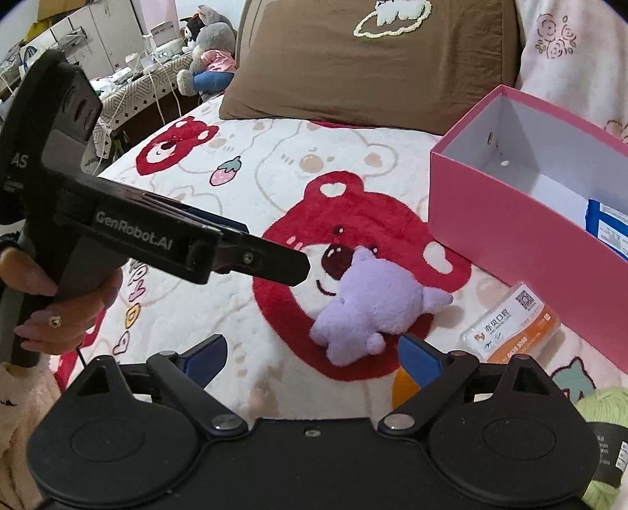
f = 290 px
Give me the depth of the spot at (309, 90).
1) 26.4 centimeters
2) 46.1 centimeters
2
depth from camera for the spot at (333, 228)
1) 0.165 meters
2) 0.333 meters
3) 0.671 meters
2
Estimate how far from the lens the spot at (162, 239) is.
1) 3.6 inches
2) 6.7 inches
1
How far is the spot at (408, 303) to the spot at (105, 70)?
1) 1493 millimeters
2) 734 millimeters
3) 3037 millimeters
3
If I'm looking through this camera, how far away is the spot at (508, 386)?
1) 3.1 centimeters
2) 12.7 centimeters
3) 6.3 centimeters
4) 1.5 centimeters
3
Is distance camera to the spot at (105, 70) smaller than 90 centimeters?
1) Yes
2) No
2
